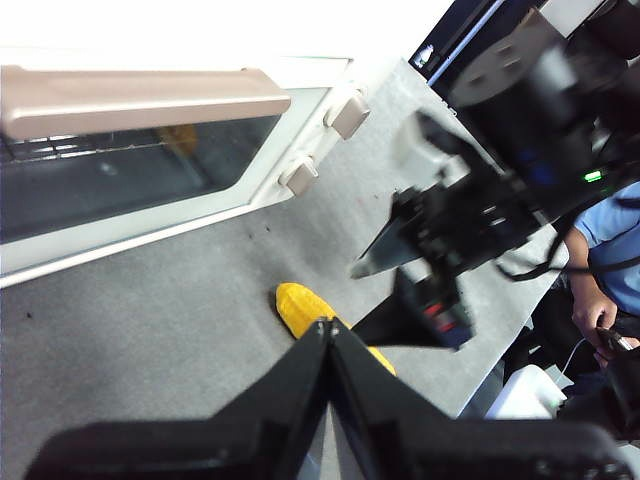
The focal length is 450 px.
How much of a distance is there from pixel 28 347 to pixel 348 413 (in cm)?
27.2

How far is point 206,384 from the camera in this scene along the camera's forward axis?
1.079 ft

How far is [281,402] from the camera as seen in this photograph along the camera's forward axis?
8.3cm

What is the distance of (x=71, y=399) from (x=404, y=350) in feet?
0.973

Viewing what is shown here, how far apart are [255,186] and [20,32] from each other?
0.243m

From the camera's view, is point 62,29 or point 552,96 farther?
point 552,96

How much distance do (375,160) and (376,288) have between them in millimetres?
231

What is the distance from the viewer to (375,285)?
493 mm

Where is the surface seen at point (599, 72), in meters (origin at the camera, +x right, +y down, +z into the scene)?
(0.151, -0.093, 0.252)

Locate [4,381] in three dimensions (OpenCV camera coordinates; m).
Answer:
(-0.188, 0.082, 0.264)

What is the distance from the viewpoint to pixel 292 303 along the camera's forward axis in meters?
0.383

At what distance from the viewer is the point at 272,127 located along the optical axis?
12.39 inches

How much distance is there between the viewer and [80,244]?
28.9 cm

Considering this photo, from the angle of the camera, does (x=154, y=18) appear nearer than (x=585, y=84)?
Yes

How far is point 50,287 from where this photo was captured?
308mm

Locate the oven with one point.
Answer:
[131,170]

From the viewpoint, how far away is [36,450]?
0.835 feet

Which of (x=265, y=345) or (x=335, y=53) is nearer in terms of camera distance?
(x=335, y=53)
